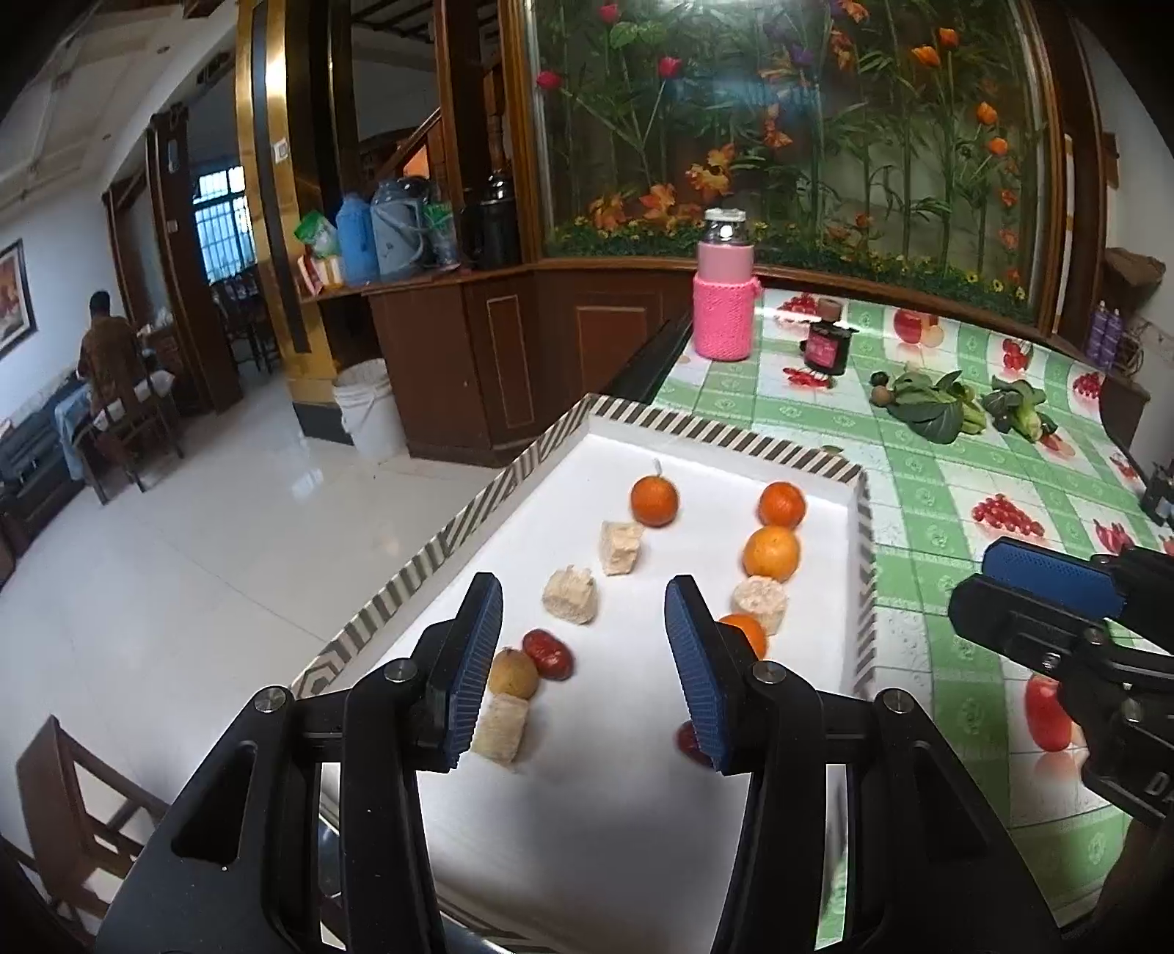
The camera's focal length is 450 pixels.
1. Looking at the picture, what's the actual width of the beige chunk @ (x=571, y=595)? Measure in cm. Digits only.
2.9
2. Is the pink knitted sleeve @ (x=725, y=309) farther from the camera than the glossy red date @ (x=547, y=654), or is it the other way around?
pink knitted sleeve
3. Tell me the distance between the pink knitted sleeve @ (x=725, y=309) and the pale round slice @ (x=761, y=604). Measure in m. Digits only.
0.391
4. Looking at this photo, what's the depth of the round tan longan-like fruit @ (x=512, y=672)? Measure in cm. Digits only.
18.1
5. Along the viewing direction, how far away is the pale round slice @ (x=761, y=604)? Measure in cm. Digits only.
21.0
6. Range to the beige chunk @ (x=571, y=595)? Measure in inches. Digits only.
8.4
